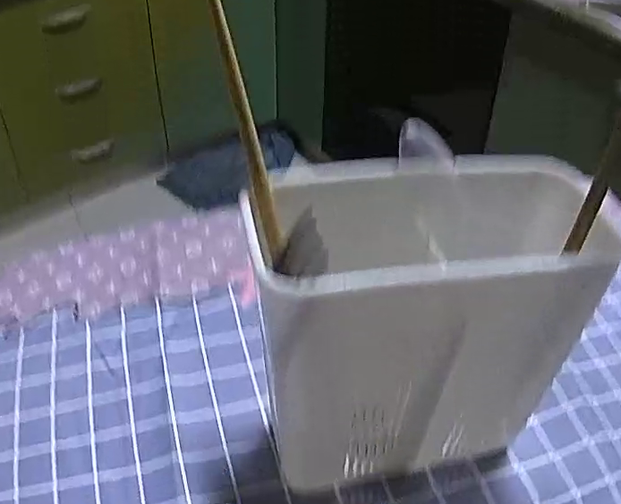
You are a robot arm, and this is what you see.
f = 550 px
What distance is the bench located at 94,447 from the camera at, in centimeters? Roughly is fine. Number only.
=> 29
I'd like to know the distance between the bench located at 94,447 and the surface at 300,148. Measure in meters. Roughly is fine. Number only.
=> 1.68
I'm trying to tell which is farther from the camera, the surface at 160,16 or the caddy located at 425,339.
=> surface at 160,16
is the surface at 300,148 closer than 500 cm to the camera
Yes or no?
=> Yes
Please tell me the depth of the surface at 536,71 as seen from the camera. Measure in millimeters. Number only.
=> 938
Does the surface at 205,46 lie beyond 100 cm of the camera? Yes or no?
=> Yes
